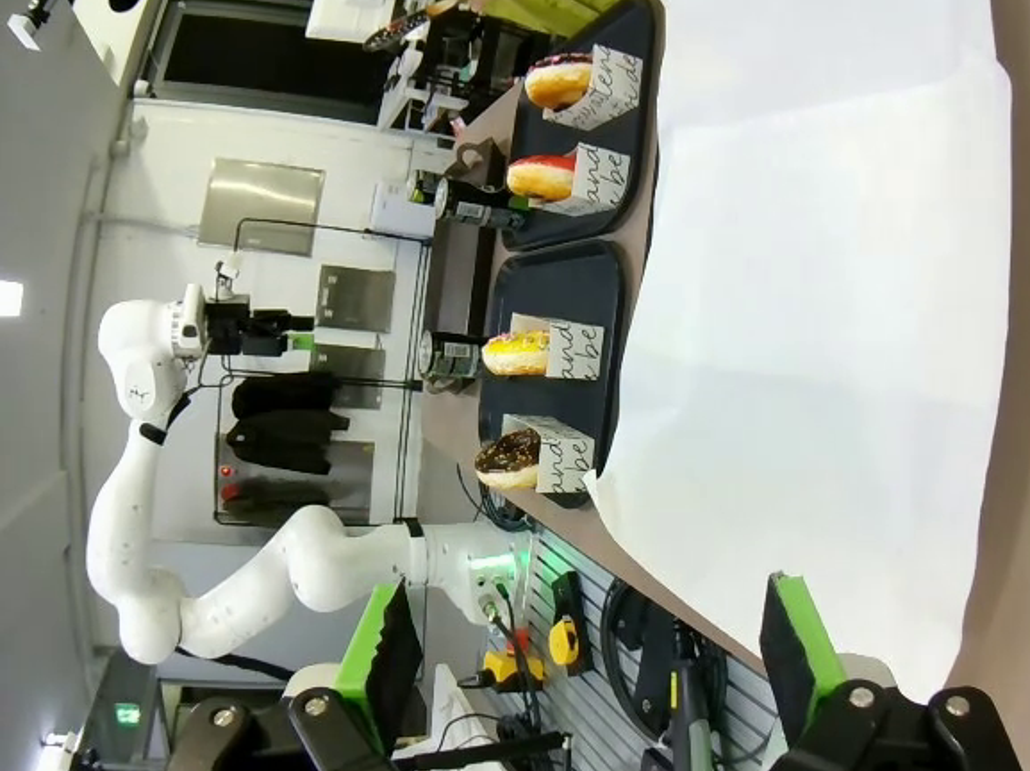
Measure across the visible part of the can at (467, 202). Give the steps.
Actual size ≈ 11.4 cm
Endpoints: (436, 197), (526, 213)
Apparent size = √((526 − 436)² + (213 − 197)²) = 91 px
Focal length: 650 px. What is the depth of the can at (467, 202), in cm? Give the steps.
Distance from the camera = focal length × actual size ÷ apparent size = 650 × 11.4 ÷ 91 = 81.4 cm
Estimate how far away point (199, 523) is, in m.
3.43
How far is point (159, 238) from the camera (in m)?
3.10
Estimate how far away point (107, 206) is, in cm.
292.1
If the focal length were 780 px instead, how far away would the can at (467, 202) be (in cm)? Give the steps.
Distance from the camera = focal length × actual size ÷ apparent size = 780 × 11.4 ÷ 91 = 97.7 cm
